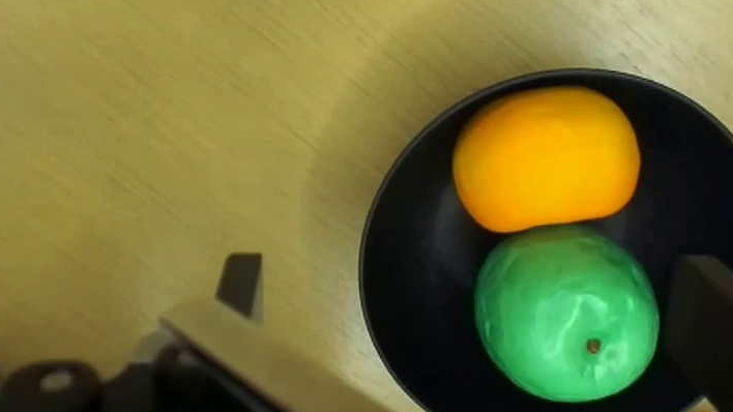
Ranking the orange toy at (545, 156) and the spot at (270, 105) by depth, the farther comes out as the spot at (270, 105).
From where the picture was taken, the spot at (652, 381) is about 353 mm away.
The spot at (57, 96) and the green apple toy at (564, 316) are 264 mm apart.
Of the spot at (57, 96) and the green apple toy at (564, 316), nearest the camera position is the green apple toy at (564, 316).
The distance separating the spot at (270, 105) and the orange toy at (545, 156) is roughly 138 mm.
